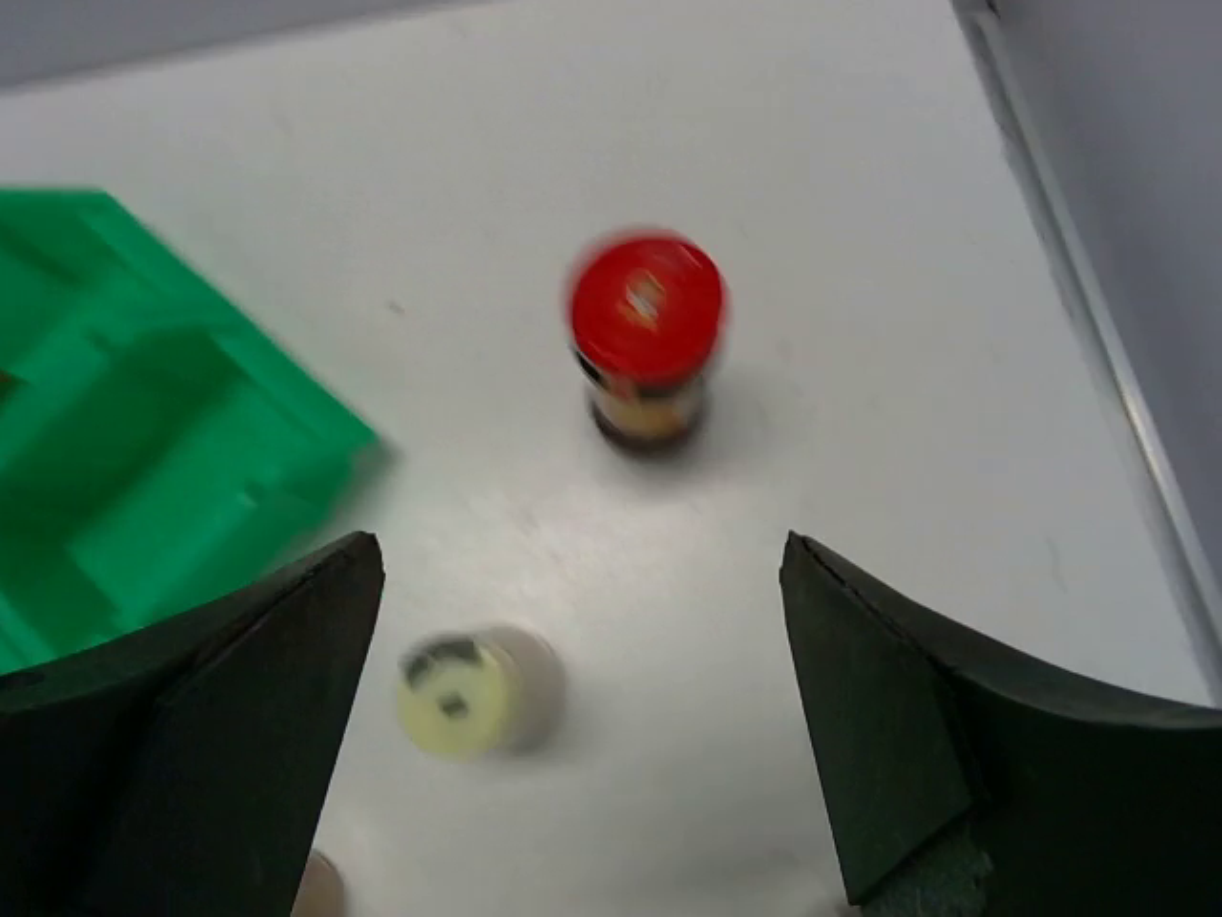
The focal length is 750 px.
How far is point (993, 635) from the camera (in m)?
0.391
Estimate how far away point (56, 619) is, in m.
0.362
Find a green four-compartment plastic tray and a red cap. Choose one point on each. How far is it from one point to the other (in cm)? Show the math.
Green four-compartment plastic tray: pixel (172, 449), depth ≈ 43.8 cm
Red cap: pixel (646, 300), depth ≈ 30.1 cm
Difference across the image ≈ 27.9 cm
Depth difference = 43.8 − 30.1 = 13.7 cm
Straight-line distance = √(difference across the image² + depth difference²) = √(27.9² + 13.7²) = 31.1 cm
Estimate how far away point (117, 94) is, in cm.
50.0
